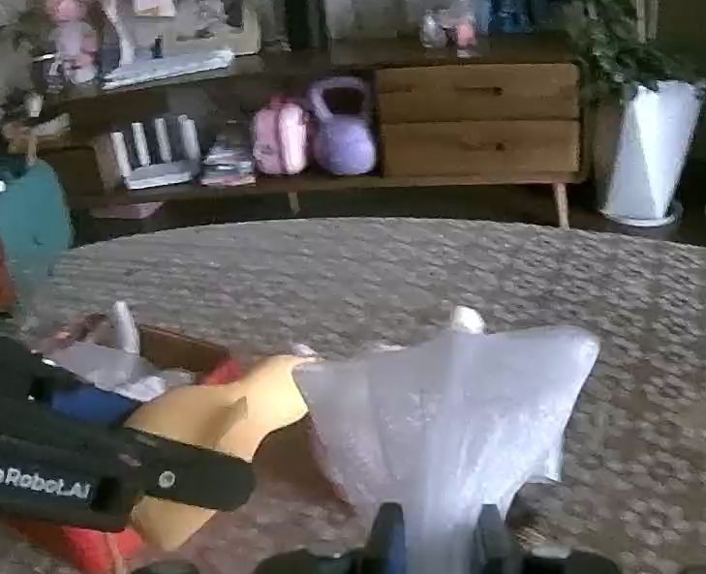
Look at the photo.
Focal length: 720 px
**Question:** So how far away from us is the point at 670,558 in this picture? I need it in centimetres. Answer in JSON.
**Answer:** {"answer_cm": 37.3}

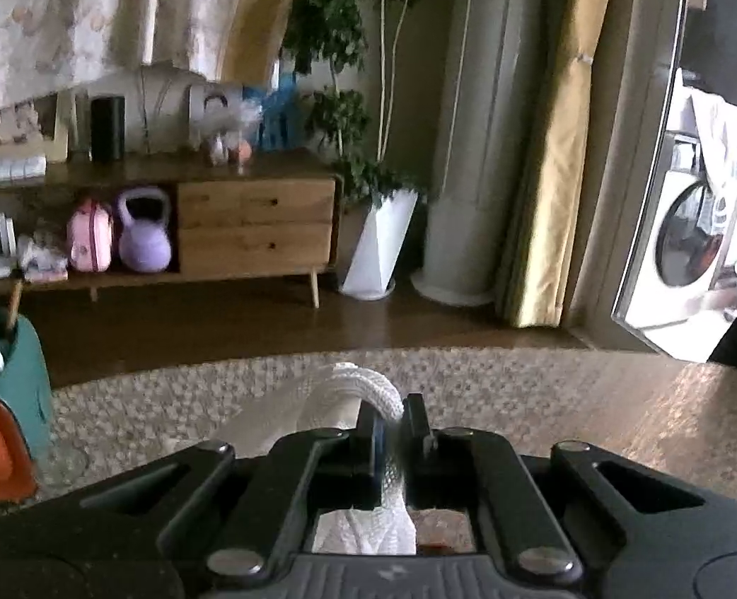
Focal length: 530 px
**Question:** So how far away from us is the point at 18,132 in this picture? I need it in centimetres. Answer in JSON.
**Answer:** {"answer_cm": 145.1}

